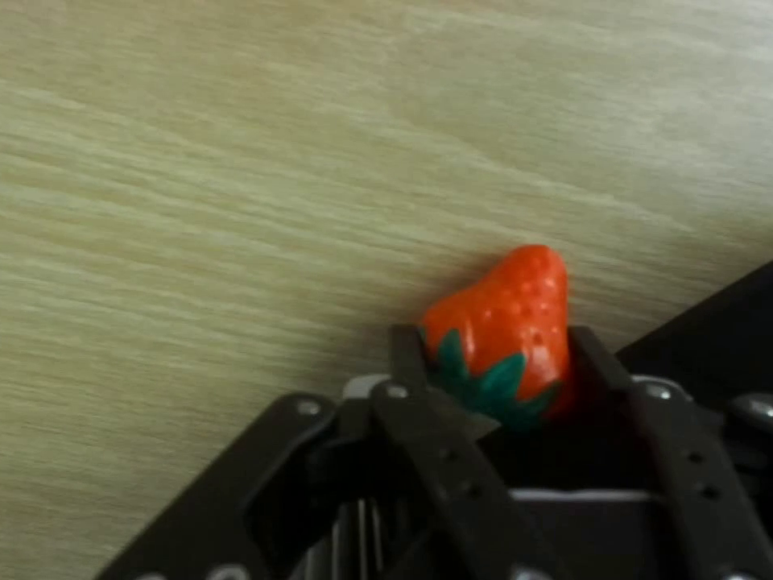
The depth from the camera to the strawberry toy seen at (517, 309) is 6 inches.
